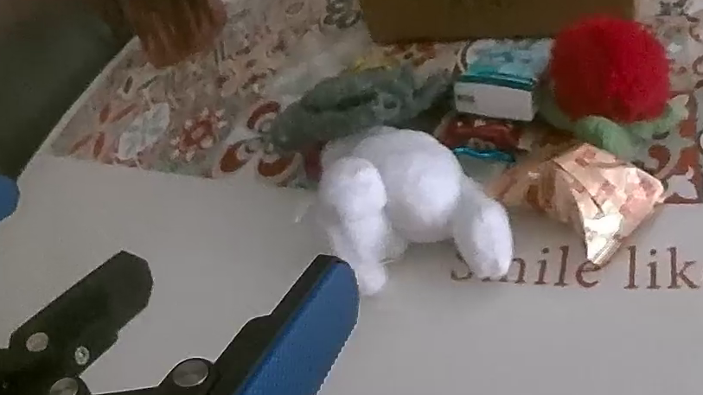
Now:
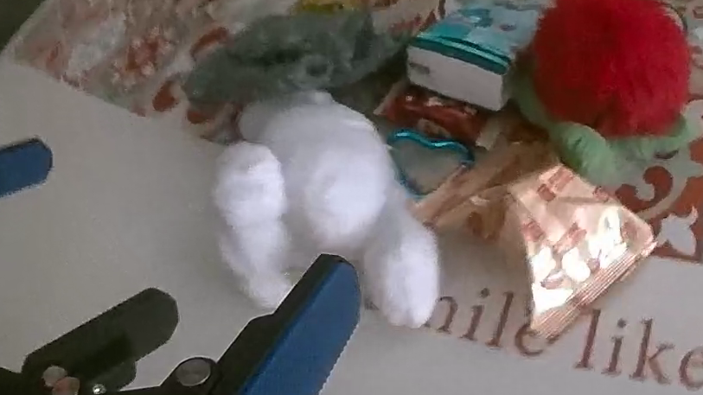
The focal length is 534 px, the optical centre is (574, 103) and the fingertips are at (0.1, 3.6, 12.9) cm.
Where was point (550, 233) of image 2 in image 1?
[589, 188]
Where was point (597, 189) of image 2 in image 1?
[617, 158]
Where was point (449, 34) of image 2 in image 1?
[484, 70]
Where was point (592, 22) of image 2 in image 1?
[594, 43]
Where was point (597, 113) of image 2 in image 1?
[607, 109]
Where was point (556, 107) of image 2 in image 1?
[575, 111]
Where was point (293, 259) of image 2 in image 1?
[391, 246]
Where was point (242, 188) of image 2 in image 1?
[352, 188]
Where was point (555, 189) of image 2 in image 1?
[587, 159]
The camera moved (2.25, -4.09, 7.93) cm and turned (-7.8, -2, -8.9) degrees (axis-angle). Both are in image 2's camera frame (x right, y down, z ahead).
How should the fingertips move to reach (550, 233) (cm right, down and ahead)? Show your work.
In image 1: (589, 188)
Lens distortion: small
Without the rotation = (589, 188) rotated by (7.8, 2, 8.9) degrees = (600, 118)
Parallax in y = 118 − 233 = -115 px
Pixels from centre = 118 − 103 = 15 px
Depth = (focal length × move down − pixels from centre × move ahead) ÷ parallax = (534 × (-4.09) − 15 × 7.93) ÷ (-115) = (-2184.06 − 118.95) ÷ (-115) = -2303.01 ÷ (-115) = 20.0 cm
Right of the camera = (x − centre x) × depth ÷ focal length = (550 − 574) × 20.0 ÷ 534 = -0.9 cm
Down from the camera = (y − centre y) × depth ÷ focal length = (233 − 103) × 20.0 ÷ 534 = 4.9 cm
Offset = (right, down, depth) − fingertips = (-0.9, 4.9, 20.0) − (0.1, 3.6, 12.9) = (-1.0, 1.3, 7.1) cm
Would closing now pinch that exact spot? no
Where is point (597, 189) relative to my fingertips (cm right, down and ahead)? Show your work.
In image 1: (617, 158)
Lens distortion: small
Without the rotation = (617, 158) rotated by (7.8, 2, 8.9) degrees = (632, 93)
Parallax in y = 93 − 189 = -96 px
Pixels from centre = 93 − 103 = -10 px
Depth = (focal length × move down − pixels from centre × move ahead) ÷ parallax = (534 × (-4.09) − (-10) × 7.93) ÷ (-96) = (-2184.06 − (-79.3)) ÷ (-96) = -2104.76 ÷ (-96) = 21.9 cm
Right of the camera = (x − centre x) × depth ÷ focal length = (597 − 574) × 21.9 ÷ 534 = 0.9 cm
Down from the camera = (y − centre y) × depth ÷ focal length = (189 − 103) × 21.9 ÷ 534 = 3.5 cm
Offset = (right, down, depth) − fingertips = (0.9, 3.5, 21.9) − (0.1, 3.6, 12.9) = (0.8, -0.1, 9.0) cm
Would closing now pinch that exact spot? no
